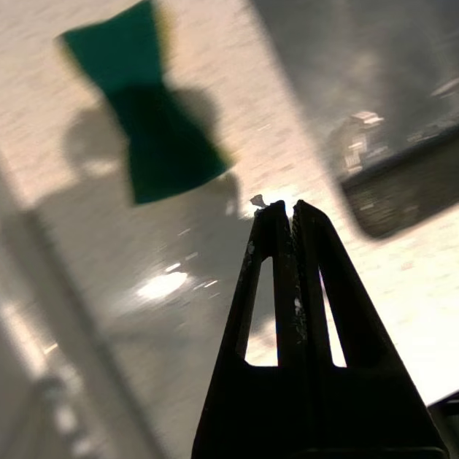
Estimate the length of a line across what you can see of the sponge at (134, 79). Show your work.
Real span ≈ 9.7 cm
Endpoints: (108, 19), (183, 192)
Span in pixels = √((183 - 108)² + (192 - 19)²) = 189 px
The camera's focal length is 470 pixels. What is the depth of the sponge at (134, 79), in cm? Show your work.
Distance = focal length · real span / span in pixels = 470 · 9.7 / 189 = 24.1 cm
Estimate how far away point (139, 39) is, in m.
0.24
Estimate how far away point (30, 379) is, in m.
0.21
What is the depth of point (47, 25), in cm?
24.5
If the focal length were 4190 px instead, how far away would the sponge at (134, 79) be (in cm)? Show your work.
Distance = focal length · real span / span in pixels = 4190 · 9.7 / 189 = 215.0 cm
